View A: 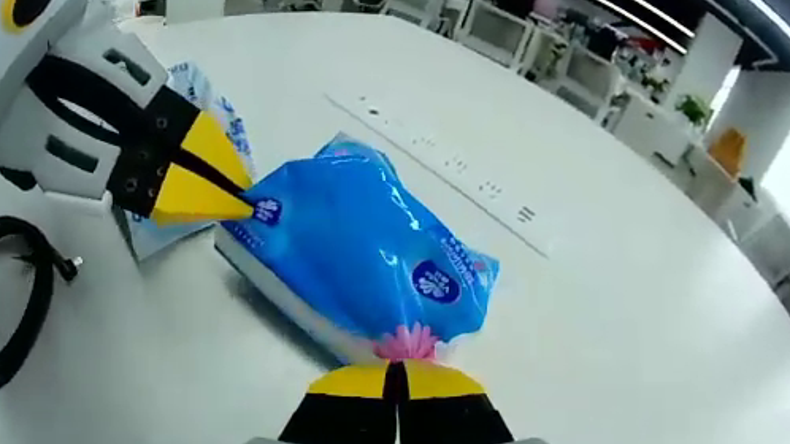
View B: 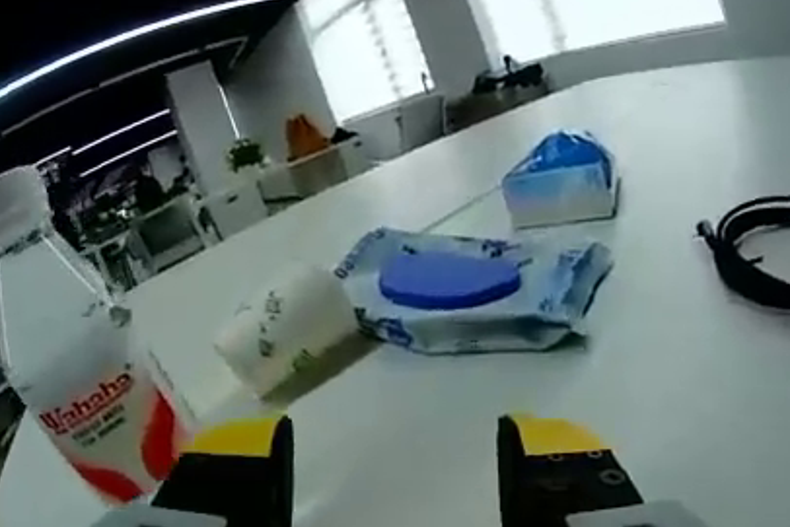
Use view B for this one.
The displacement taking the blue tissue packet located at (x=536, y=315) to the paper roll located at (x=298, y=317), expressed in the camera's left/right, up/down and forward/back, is 0.137m to the left, 0.010m down and 0.042m forward.
